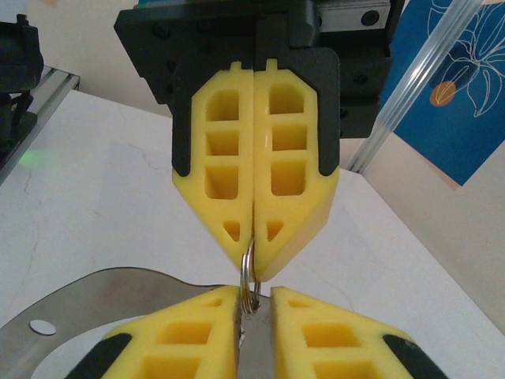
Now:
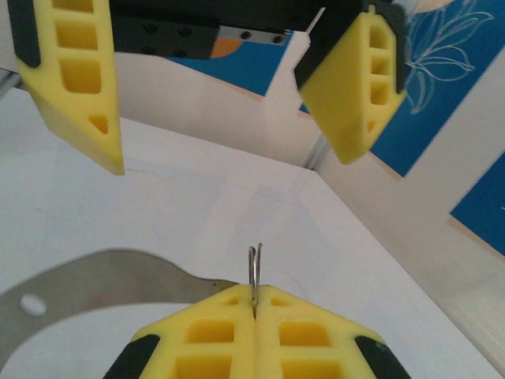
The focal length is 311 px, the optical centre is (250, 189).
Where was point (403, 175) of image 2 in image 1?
[460, 183]
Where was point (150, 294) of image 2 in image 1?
hidden
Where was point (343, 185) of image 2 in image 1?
[390, 190]
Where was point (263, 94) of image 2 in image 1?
hidden
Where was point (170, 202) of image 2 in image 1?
hidden
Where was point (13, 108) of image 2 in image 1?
[72, 109]
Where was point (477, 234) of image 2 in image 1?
out of view
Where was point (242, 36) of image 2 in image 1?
moved
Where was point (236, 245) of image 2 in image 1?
hidden
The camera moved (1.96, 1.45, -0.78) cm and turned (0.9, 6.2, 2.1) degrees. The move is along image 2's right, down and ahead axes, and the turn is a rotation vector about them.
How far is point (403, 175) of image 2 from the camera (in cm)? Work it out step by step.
Same point in image 1: (460, 183)
Lens distortion: small
Without the rotation = (460, 183) rotated by (-0.9, -6.2, -2.1) degrees = (414, 181)
Parallax in x = 414 − 403 = 11 px
Pixels from centre = 414 − 250 = 164 px
Depth = (focal length × move right − pixels from centre × move ahead) / parallax = (311 × 1.96 − 164 × (-0.78)) / 11 = (609.56 − (-127.92)) / 11 = 737.48 / 11 = 67.0 cm
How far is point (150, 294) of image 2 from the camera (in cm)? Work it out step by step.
Same point in image 1: hidden, so can't triangulate
Depth by eye ≈ 30.5 cm
